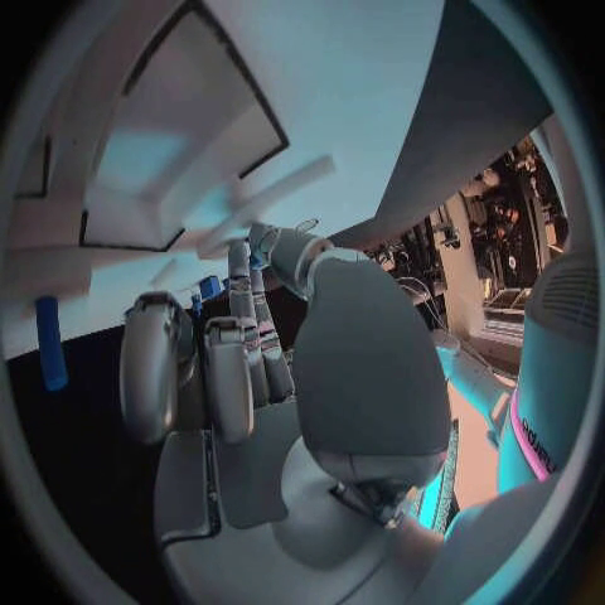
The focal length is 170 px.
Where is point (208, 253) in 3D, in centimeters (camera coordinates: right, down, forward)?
(-7.5, -3.2, 12.8)

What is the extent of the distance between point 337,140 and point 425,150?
8.9cm

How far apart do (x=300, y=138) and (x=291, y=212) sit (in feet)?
0.194

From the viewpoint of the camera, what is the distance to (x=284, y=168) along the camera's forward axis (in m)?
0.076

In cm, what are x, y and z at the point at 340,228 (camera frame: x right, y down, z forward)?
(5.8, -8.1, 22.4)

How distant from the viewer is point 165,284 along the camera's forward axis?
0.465ft

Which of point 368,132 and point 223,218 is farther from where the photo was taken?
point 223,218

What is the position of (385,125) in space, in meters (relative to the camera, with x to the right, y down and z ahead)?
(0.045, -0.074, 0.064)

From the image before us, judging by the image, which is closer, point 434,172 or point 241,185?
point 241,185

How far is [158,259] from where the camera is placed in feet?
0.319

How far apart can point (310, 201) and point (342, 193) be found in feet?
0.096

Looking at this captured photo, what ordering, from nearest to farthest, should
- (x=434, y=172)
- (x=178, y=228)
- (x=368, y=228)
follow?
(x=178, y=228) → (x=434, y=172) → (x=368, y=228)

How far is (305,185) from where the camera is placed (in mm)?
97

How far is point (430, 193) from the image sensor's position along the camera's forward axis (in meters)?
0.194

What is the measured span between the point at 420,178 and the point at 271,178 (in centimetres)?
16.7

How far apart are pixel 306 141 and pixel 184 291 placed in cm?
20.5

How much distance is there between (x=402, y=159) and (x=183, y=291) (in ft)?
0.847

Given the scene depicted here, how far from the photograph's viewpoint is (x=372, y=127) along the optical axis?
6.5cm

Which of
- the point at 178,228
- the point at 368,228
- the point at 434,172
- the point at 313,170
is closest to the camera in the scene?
the point at 178,228

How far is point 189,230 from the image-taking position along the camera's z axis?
8.9cm

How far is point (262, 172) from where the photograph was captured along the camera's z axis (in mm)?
73

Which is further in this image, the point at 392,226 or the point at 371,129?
the point at 392,226

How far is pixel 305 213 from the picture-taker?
13.4cm
